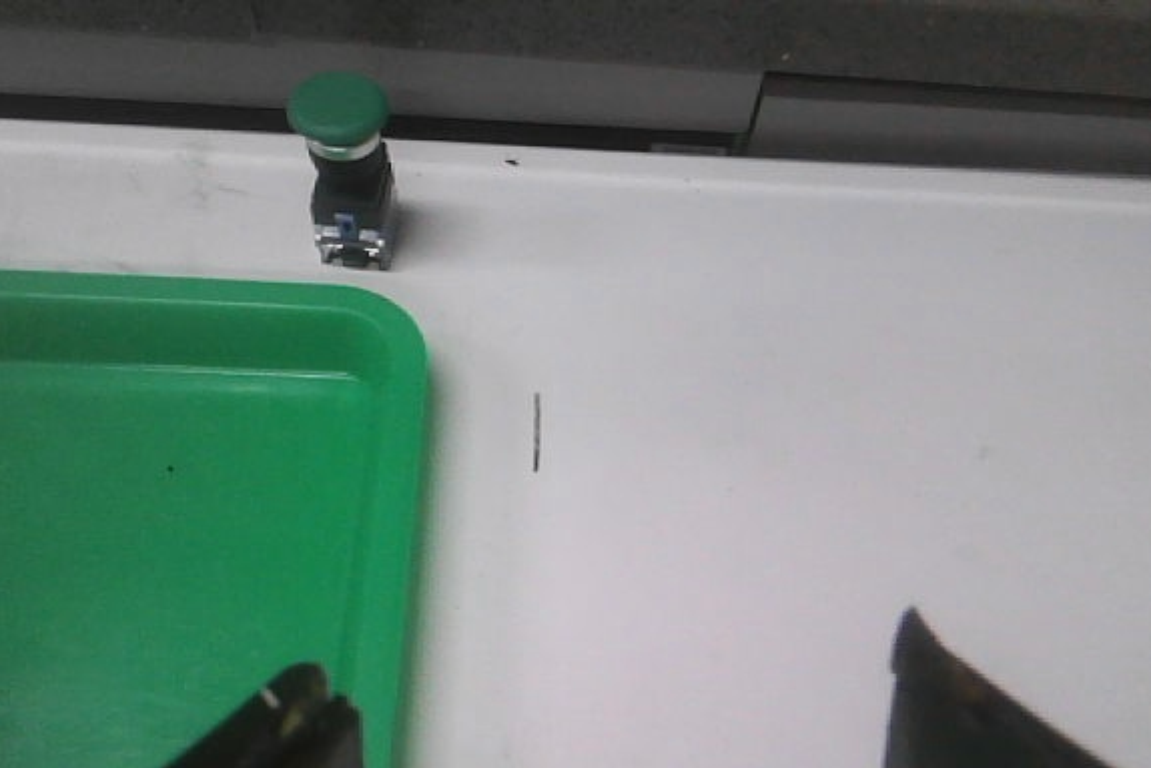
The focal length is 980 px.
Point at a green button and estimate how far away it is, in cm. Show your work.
Location: (337, 109)
Opposite edges: (287, 109), (388, 109)
Apparent size = 388 - 287 = 101 px
True size ≈ 3.7 cm
Depth = focal length × true size / apparent size = 980 × 3.7 / 101 = 35.9 cm
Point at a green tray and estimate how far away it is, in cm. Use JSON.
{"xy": [191, 452], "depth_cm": 37.5}
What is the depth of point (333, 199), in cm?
40.3
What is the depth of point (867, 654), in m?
0.361
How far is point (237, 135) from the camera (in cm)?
46.9
